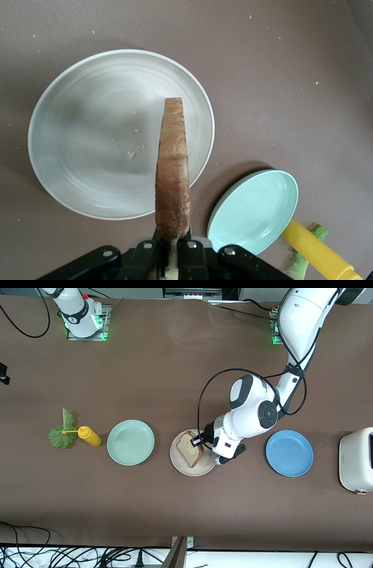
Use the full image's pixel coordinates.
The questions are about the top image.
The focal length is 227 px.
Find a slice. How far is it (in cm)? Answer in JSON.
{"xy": [173, 175], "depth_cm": 12.0}
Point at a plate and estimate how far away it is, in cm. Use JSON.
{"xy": [88, 146], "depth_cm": 24.2}
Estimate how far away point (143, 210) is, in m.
0.294
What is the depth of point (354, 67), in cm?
39.9
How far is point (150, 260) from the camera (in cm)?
10.2
